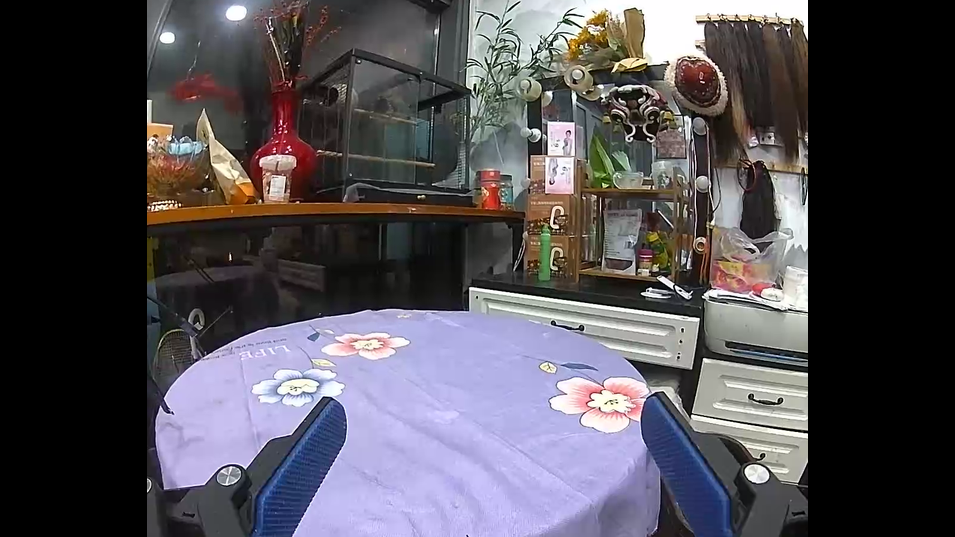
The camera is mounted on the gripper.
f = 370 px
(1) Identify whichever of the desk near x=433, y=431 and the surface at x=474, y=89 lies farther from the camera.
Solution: the surface at x=474, y=89
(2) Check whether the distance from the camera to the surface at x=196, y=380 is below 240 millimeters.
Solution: no
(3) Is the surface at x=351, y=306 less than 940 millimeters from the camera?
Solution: no
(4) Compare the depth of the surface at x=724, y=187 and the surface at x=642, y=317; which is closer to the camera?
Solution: the surface at x=642, y=317
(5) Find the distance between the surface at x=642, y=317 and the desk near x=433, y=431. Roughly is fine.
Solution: about 761 millimeters
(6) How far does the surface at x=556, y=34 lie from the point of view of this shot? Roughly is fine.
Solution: about 1357 millimeters
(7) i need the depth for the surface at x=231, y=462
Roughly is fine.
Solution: about 273 millimeters
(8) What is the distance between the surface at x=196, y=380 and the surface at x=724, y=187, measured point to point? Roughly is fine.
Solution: about 1557 millimeters
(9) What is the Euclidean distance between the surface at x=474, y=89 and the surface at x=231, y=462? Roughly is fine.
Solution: about 1763 millimeters
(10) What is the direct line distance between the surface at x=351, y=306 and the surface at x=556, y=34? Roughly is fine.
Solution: about 1741 millimeters
